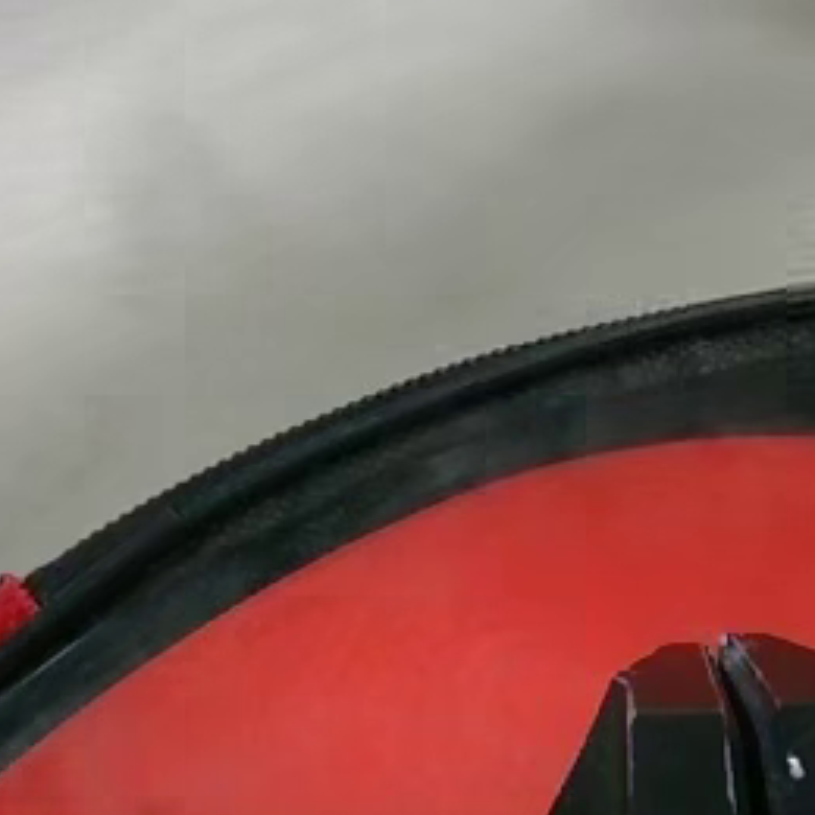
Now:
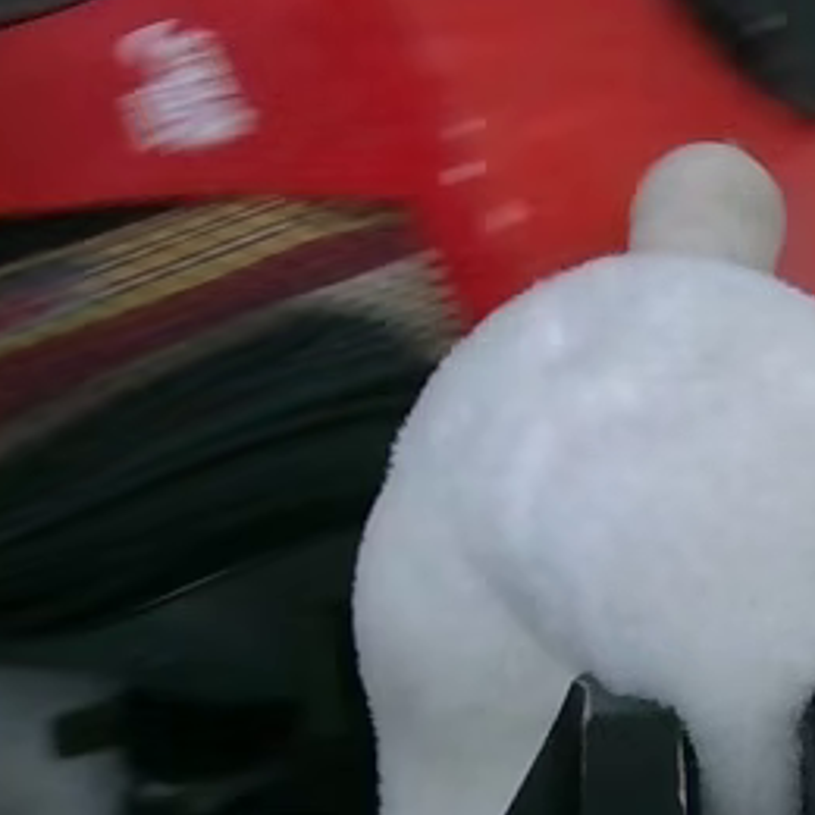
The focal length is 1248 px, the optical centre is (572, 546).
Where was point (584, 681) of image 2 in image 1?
on the gripper
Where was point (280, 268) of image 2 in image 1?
out of view
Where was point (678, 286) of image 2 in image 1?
out of view
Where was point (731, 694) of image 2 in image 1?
moved
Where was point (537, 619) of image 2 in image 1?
moved
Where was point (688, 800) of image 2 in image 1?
on the gripper
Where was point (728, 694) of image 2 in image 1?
moved
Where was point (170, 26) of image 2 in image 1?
out of view
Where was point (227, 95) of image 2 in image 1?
out of view
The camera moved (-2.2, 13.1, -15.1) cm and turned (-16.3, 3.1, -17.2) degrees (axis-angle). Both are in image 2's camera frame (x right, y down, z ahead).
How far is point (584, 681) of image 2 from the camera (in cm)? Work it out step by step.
Same point in image 1: it moves with the camera, so can't triangulate
Estimated depth ≈ 8.8 cm
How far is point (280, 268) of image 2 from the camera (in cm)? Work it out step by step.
Same point in image 1: out of view, so can't triangulate
Estimated depth ≈ 21.4 cm
